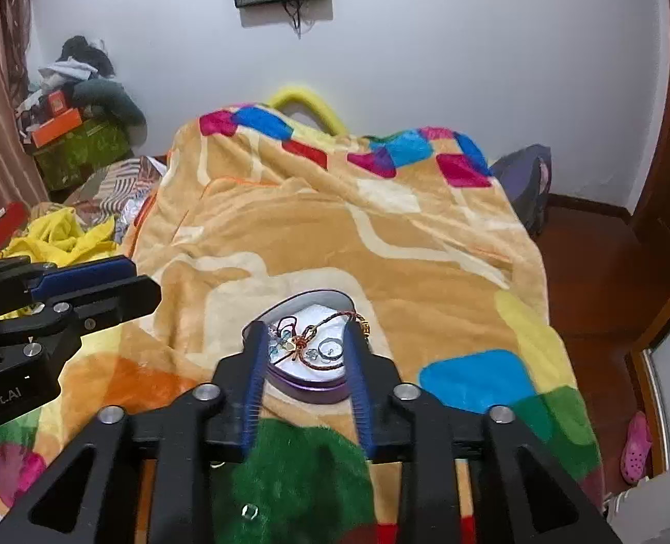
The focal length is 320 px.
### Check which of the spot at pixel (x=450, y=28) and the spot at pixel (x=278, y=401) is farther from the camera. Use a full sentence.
Seen from the camera, of the spot at pixel (x=450, y=28) and the spot at pixel (x=278, y=401) the further one is the spot at pixel (x=450, y=28).

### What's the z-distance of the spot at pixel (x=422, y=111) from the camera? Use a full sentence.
In this image, the depth of the spot at pixel (x=422, y=111) is roughly 1.282 m.

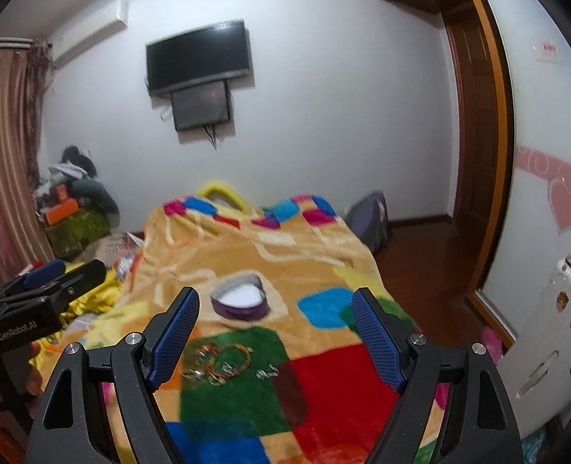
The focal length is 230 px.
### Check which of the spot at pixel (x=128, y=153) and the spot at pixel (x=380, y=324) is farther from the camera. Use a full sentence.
Seen from the camera, of the spot at pixel (x=128, y=153) and the spot at pixel (x=380, y=324) the further one is the spot at pixel (x=128, y=153).

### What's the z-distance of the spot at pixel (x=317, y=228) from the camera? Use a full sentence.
In this image, the depth of the spot at pixel (x=317, y=228) is roughly 0.843 m.

